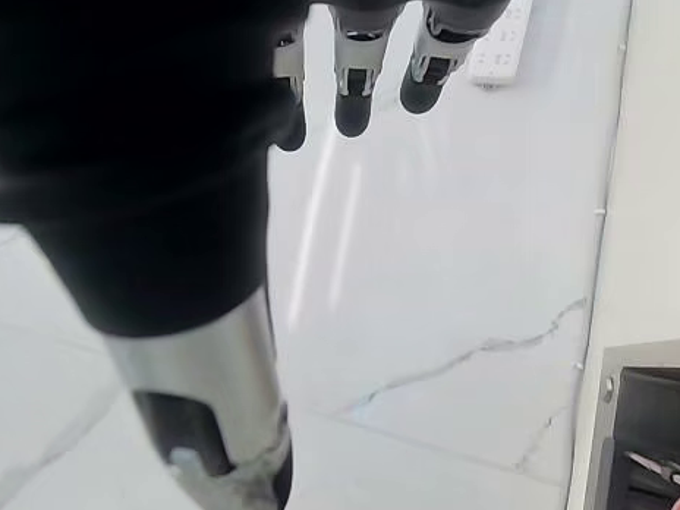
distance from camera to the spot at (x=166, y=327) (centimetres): 6
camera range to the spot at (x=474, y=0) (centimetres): 9
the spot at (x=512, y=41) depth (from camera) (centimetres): 73
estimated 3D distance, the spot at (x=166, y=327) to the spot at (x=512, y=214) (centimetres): 68
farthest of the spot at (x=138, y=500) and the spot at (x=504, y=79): spot at (x=504, y=79)
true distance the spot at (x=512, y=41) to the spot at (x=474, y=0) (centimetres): 74
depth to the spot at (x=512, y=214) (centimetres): 68
